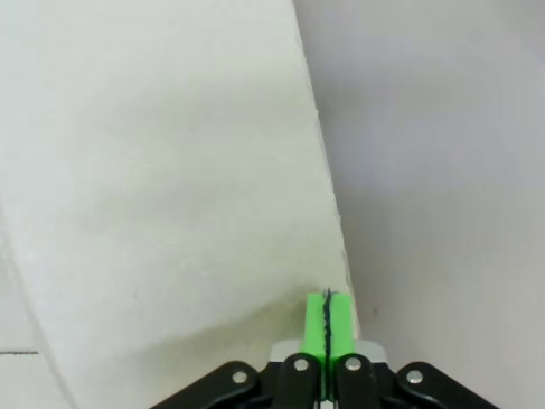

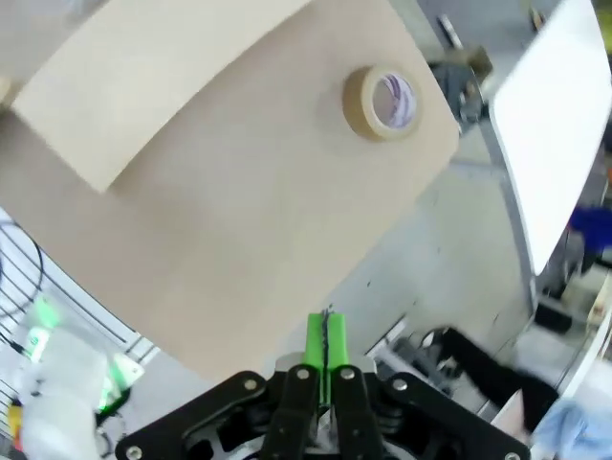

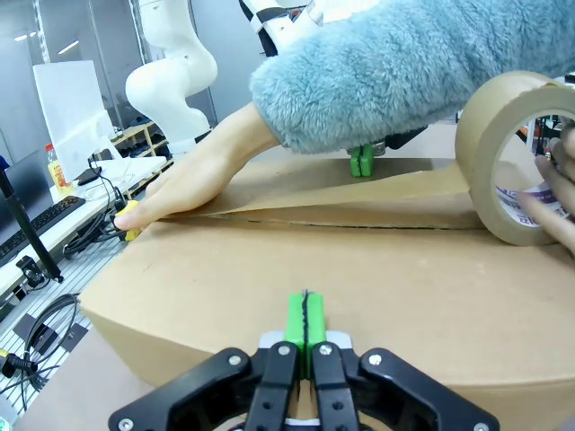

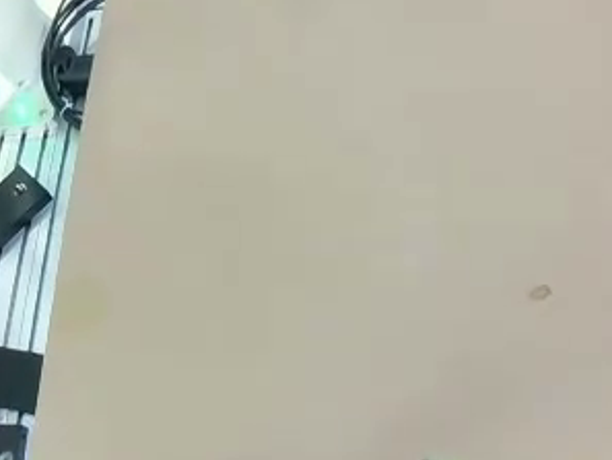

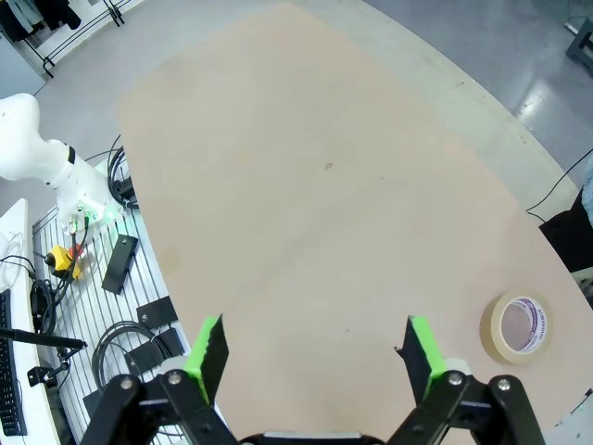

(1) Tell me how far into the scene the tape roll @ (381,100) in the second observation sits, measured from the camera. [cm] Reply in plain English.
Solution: The depth is 47.7 centimeters.
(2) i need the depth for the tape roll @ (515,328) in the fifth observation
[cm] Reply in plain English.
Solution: The tape roll @ (515,328) in the fifth observation sits about 38.4 centimeters away.
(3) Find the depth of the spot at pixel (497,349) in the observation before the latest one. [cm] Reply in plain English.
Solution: 47.3 centimeters.
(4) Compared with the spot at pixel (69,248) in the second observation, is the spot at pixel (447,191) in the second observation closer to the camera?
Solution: No.
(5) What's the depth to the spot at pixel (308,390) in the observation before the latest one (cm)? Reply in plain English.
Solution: The spot at pixel (308,390) in the observation before the latest one sits about 47.6 centimeters away.
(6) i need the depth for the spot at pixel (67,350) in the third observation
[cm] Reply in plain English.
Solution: The spot at pixel (67,350) in the third observation sits about 45.3 centimeters away.
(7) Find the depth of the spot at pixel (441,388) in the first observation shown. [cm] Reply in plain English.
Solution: It's 8.8 centimeters away.
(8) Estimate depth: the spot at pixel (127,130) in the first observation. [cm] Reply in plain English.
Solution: It's roughly 12.4 centimeters from the lens.
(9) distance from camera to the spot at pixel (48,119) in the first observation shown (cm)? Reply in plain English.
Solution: The camera is 11.5 centimeters from the spot at pixel (48,119) in the first observation shown.
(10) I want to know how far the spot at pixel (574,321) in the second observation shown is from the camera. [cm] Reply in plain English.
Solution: Somewhere near 270.8 centimeters.
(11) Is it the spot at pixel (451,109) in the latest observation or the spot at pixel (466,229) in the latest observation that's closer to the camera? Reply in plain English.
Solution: The spot at pixel (466,229) in the latest observation is the nearer one.
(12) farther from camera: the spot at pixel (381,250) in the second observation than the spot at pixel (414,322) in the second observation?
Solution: No.
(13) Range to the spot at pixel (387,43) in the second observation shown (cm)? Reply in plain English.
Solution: 45.4 centimeters, roughly.
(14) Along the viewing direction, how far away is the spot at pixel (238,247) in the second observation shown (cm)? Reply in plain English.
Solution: That's 43.9 centimeters.
